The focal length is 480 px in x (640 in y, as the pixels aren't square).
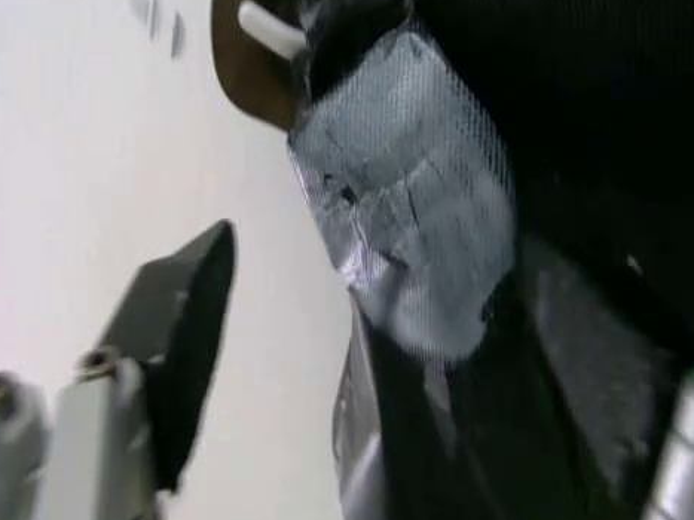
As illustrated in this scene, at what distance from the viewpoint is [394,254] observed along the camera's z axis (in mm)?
131

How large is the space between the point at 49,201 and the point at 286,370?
0.189m

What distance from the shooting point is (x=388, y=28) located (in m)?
0.128

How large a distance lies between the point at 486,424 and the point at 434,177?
0.065 m

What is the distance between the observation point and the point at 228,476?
0.368 m

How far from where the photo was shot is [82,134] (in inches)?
10.80

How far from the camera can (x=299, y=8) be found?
5.49 inches

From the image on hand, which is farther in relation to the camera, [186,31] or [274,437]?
[274,437]

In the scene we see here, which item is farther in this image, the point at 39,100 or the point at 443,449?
the point at 39,100

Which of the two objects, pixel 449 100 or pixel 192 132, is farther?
pixel 192 132

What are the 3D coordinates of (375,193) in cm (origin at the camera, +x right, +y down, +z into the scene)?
(0.7, -1.3, 12.9)

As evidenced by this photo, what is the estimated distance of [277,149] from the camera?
218mm

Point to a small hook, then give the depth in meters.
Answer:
(271, 30), 0.140 meters

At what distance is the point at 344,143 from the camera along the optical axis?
0.129 meters

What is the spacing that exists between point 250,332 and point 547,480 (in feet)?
0.582

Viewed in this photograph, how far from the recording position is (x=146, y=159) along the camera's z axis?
26.0cm

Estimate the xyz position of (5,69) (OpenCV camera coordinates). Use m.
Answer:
(-0.208, -0.087, 0.279)

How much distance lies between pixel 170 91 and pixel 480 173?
16.9 centimetres
